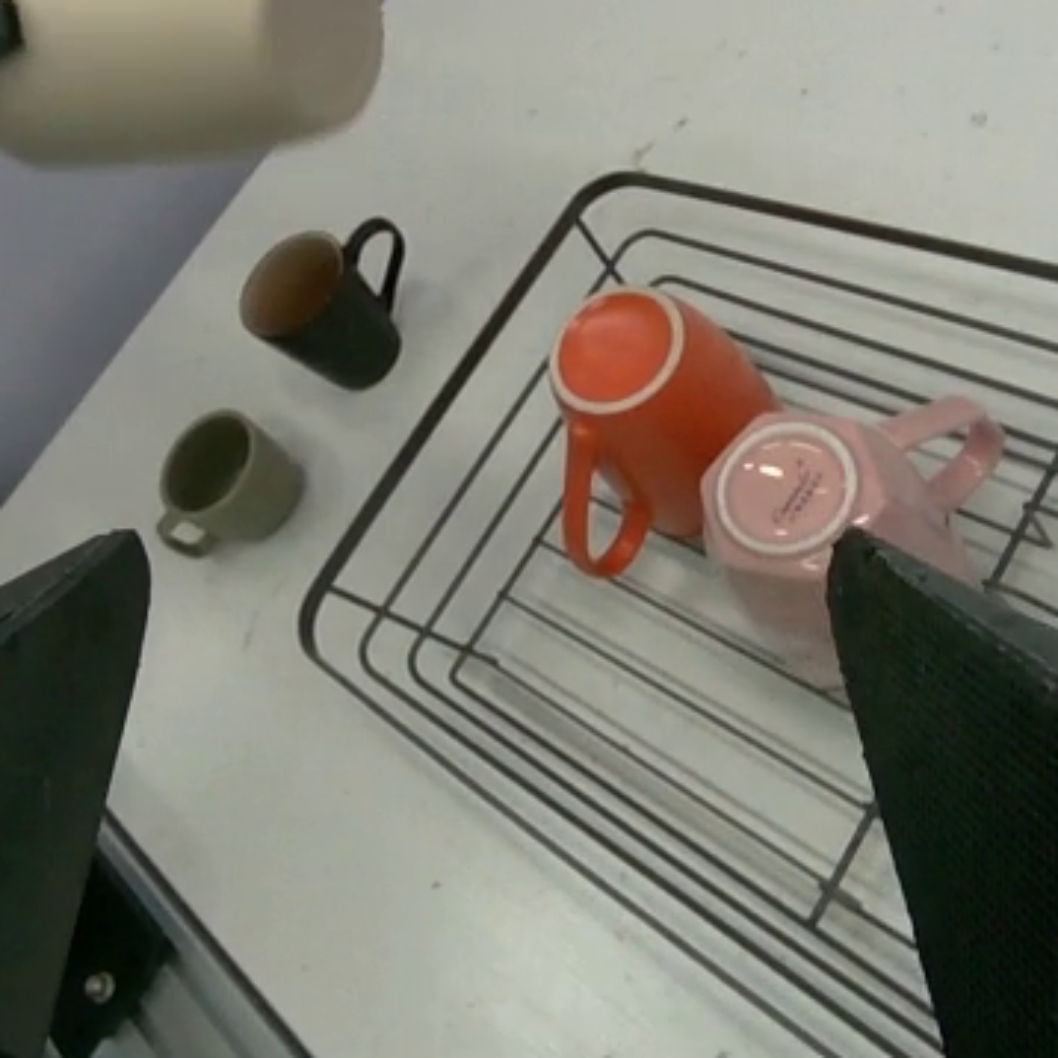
Question: Scanning this photo from top to bottom, which of the dark brown-black cup @ [311, 302] or the pink cup @ [805, 480] do you reach last?
Answer: the pink cup

Question: Would a line sliding down from the top of the photo reach the dark brown-black cup @ [311, 302] before the pink cup @ [805, 480]?
Answer: yes

Question: If the handle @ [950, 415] and the dark brown-black cup @ [311, 302] were both pushed rightward across the camera's view, which of the dark brown-black cup @ [311, 302] or the handle would be in the lead?
Answer: the handle

Question: After a horizontal mirror of the image, is the dark brown-black cup @ [311, 302] found to the right or left of the handle?
Answer: right

Question: From which side should air be blown at the pink cup @ [805, 480] to move it toward the photo's middle, right or left?
Answer: right

